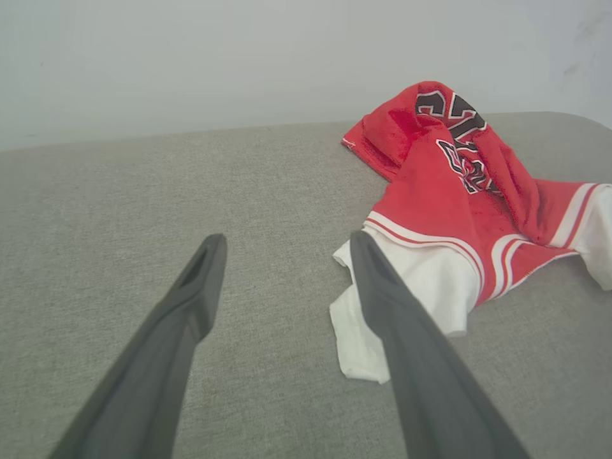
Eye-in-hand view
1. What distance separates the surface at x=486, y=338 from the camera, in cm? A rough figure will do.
Looks like 23 cm.
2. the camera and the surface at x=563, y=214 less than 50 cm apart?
Yes
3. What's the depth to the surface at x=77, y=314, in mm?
Somewhere near 213 mm.
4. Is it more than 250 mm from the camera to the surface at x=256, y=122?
Yes
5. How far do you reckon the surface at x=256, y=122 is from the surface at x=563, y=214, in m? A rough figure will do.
It comes to 0.48 m.
